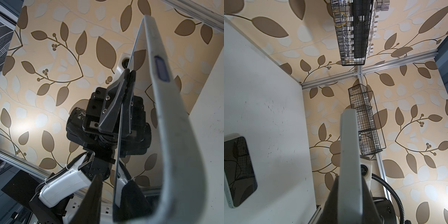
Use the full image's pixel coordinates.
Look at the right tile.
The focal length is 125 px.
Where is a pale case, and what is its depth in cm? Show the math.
Location: (235, 170)
Opposite edges: (227, 136), (244, 200)
Span in the image = √((244 − 227)² + (200 − 136)²) = 66 px
Real span ≈ 15.6 cm
Distance from the camera = focal length × real span ÷ span in the image = 125 × 15.6 ÷ 66 = 29.5 cm
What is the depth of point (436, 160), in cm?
73.1
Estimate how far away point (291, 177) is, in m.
0.529
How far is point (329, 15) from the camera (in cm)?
46.3
